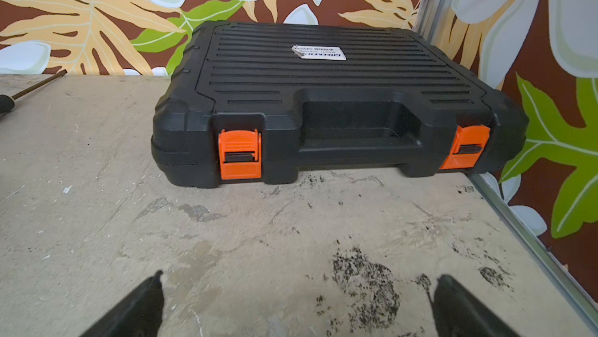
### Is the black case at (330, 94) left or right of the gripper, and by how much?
Right: 3.1 cm

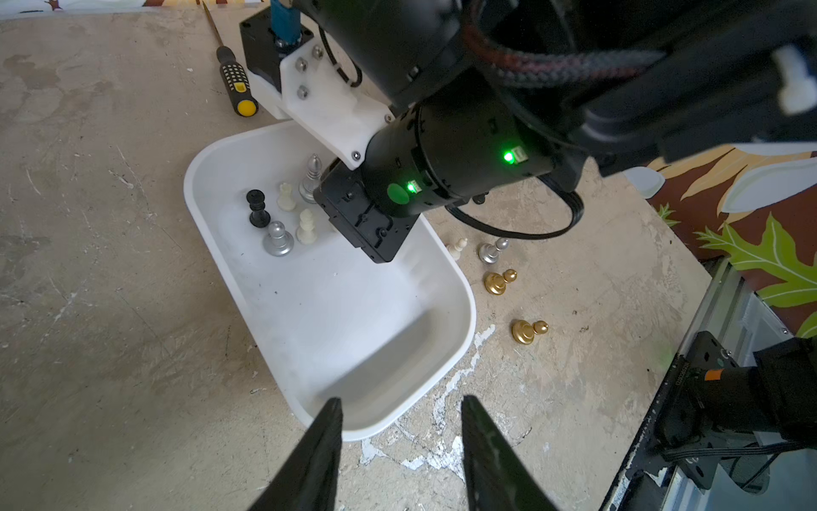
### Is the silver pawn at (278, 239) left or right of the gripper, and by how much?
Left: 11.9 cm

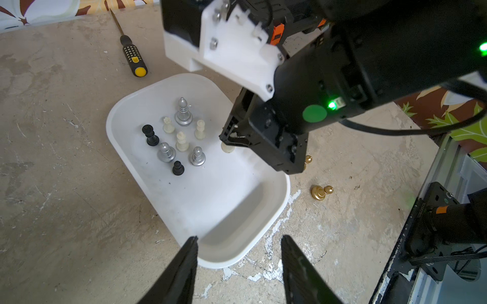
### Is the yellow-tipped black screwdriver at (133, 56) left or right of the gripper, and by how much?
Left: 19.3 cm

